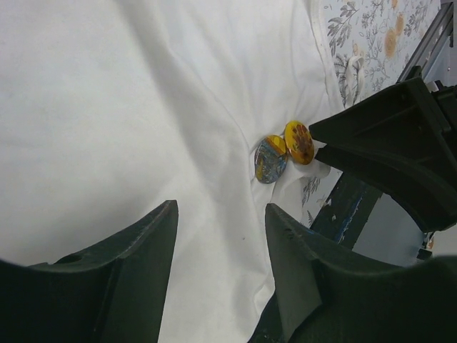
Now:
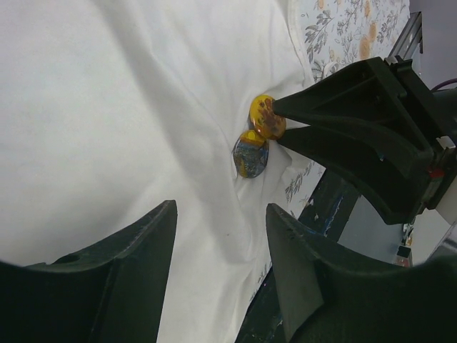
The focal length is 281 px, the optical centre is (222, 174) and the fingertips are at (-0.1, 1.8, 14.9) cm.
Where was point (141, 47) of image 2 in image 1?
[157, 41]
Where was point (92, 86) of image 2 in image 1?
[107, 81]
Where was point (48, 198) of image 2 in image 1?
[61, 195]
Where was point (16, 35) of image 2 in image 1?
[33, 29]
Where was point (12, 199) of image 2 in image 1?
[26, 196]
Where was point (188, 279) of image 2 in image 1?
[201, 280]
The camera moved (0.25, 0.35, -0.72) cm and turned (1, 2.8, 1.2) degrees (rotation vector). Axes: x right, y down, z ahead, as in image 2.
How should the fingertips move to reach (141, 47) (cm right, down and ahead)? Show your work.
Same point in image 1: (157, 41)
Lens distortion: small
With the camera's turn undone = (157, 41) rotated by (-1, -2.8, -1.2) degrees = (140, 47)
Disparity in x = 140 - 141 = -1 px, too small to triangulate
Depth ~ 17.3 cm
Right of the camera = (x - centre x) * depth / focal length = (141 - 222) * 17.3 / 281 = -5.0 cm
Down from the camera = (y - centre y) * depth / focal length = (47 - 174) * 17.3 / 281 = -7.8 cm
From the fingertips = (right, down, depth) - fingertips = (-5.0, -7.8, 17.3) - (-0.1, 1.8, 14.9) = (-4.9, -9.6, 2.4) cm
Is that point where the fingertips would close? no
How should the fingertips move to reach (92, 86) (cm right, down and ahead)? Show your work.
Same point in image 1: (107, 81)
Lens distortion: small
With the camera's turn undone = (107, 81) rotated by (-1, -2.8, -1.2) degrees = (89, 87)
Disparity in x = 89 - 92 = -3 px, too small to triangulate
Depth ~ 15.8 cm
Right of the camera = (x - centre x) * depth / focal length = (92 - 222) * 15.8 / 281 = -7.3 cm
Down from the camera = (y - centre y) * depth / focal length = (86 - 174) * 15.8 / 281 = -4.9 cm
From the fingertips = (right, down, depth) - fingertips = (-7.3, -4.9, 15.8) - (-0.1, 1.8, 14.9) = (-7.2, -6.7, 0.9) cm
Is that point where the fingertips would close? no
